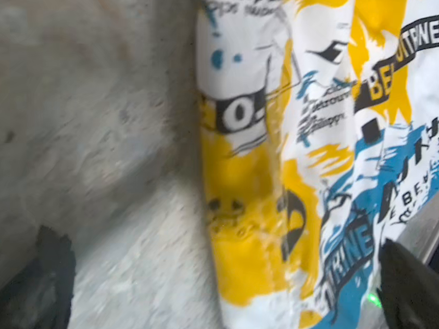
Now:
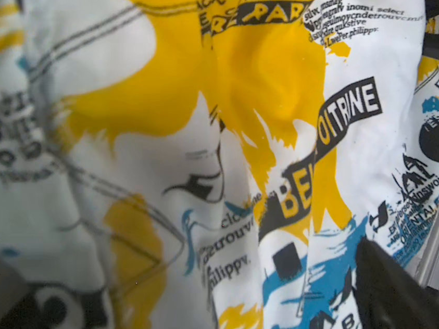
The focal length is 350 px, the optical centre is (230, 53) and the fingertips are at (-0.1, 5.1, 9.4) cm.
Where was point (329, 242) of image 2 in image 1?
[399, 133]
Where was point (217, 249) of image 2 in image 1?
[322, 107]
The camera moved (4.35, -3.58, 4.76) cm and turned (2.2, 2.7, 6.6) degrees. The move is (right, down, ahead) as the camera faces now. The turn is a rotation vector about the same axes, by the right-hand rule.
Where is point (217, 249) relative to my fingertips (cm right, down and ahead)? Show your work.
In image 1: (322, 107)
Lens distortion: small
With the camera's turn undone = (322, 107) rotated by (-2.2, -2.7, -6.6) degrees = (311, 110)
Disparity in y = 110 - 249 = -139 px
Pixels from centre = 110 - 53 = 57 px
Depth = (focal length · move down - pixels from centre · move ahead) / disparity = (350 · (-3.58) - 57 · 4.76) / (-139) = (-1253 - 271.32) / (-139) = -1524.32 / (-139) = 11.0 cm
Right of the camera ≈ -0.4 cm
Down from the camera ≈ 5.8 cm
From the fingertips = (right, down, depth) - fingertips = (-0.4, 5.8, 11.0) - (-0.1, 5.1, 9.4) = (-0.3, 0.7, 1.6) cm
Is that point where the fingertips would close? maybe
